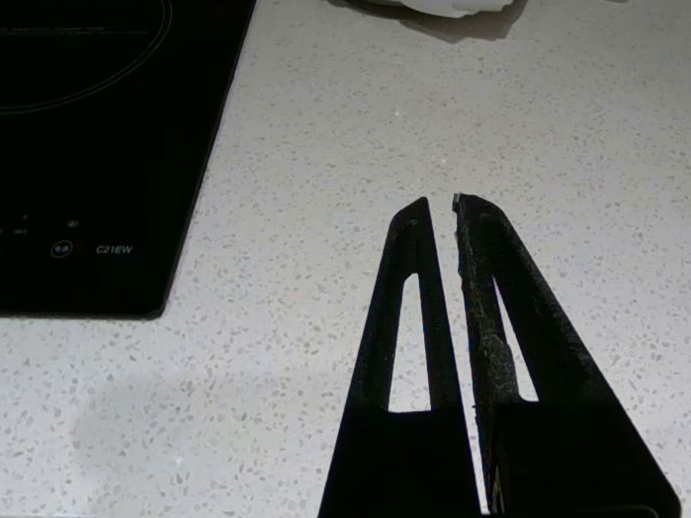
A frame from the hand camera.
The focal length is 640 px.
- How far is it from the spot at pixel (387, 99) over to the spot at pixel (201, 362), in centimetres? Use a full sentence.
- In the real scene, the spot at pixel (387, 99) and the spot at pixel (201, 362) are separated by 22.4 centimetres, point to point.
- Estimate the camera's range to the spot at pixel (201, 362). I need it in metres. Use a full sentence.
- From the lens, the spot at pixel (201, 362) is about 0.346 metres away.
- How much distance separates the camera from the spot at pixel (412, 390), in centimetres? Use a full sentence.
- Relative to the camera, the spot at pixel (412, 390) sits at a depth of 30.4 centimetres.
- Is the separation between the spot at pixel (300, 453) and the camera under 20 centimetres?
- No.
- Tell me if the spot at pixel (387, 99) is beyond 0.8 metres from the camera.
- No.
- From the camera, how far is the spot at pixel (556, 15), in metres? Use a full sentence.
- The range from the camera to the spot at pixel (556, 15) is 0.487 metres.
